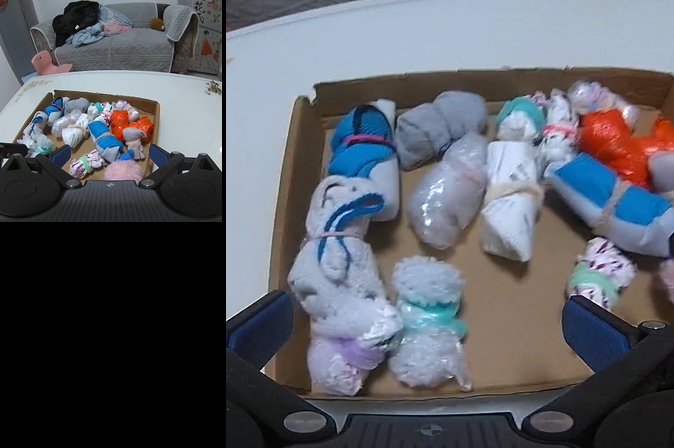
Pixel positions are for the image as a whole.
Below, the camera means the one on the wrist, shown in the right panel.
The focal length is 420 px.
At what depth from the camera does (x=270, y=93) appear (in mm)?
345

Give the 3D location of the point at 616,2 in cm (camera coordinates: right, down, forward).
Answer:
(19.4, -25.0, 40.5)

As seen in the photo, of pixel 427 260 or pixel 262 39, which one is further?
pixel 262 39

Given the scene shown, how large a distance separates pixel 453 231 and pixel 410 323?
0.07 metres

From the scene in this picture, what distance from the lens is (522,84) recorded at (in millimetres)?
306

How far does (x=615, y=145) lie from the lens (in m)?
0.28

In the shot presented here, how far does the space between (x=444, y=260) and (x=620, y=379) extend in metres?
0.20

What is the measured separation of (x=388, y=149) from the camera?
0.903ft

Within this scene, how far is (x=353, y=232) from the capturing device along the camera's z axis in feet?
0.78

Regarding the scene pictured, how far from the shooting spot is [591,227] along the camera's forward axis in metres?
0.26

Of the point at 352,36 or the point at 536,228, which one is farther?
the point at 352,36

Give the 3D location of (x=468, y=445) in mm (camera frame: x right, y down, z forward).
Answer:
(3, 34, 57)

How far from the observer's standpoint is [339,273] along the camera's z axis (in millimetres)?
222

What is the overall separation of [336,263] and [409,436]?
17.2 centimetres

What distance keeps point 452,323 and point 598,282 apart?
3.58 inches

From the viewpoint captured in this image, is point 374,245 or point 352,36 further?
point 352,36

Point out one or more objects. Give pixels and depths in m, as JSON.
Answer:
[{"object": "shallow cardboard box", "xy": [298, 182], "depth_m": 0.262}]

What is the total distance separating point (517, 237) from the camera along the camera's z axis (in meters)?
0.24
